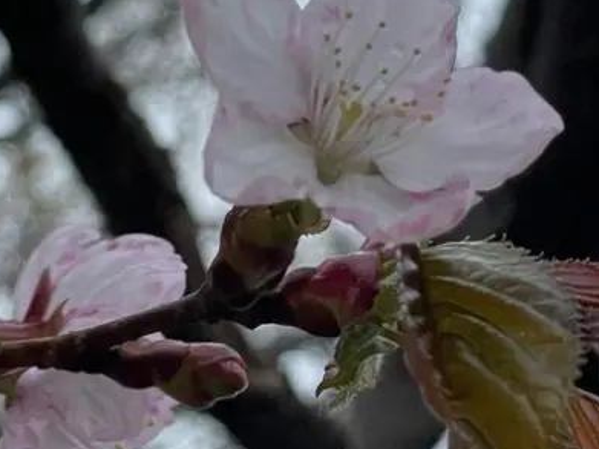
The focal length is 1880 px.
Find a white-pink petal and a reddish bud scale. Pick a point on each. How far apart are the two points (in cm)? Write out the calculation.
White-pink petal: pixel (475, 134), depth ≈ 17.3 cm
Reddish bud scale: pixel (183, 370), depth ≈ 17.3 cm
Difference in the image plane ≈ 3.4 cm
Depth difference = 17.3 − 17.3 = 0.0 cm
Distance = √(difference in the image plane² + depth difference²) = √(3.4² + 0.0²) = 3.4 cm
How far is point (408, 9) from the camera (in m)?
0.180
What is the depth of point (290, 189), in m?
0.160
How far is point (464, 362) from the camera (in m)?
0.151
